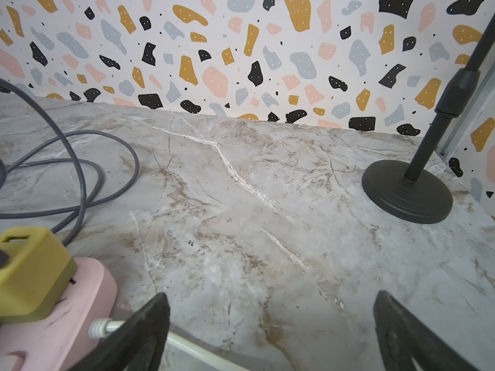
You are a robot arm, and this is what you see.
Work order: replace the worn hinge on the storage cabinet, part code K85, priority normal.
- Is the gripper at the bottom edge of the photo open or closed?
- It is open
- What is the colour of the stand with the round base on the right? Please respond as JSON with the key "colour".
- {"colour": "black"}
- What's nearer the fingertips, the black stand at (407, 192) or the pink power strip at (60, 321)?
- the pink power strip
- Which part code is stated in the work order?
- The part code stated in the work order is K85.
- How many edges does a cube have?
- Twelve edges
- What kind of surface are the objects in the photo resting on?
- A grey marble-patterned surface
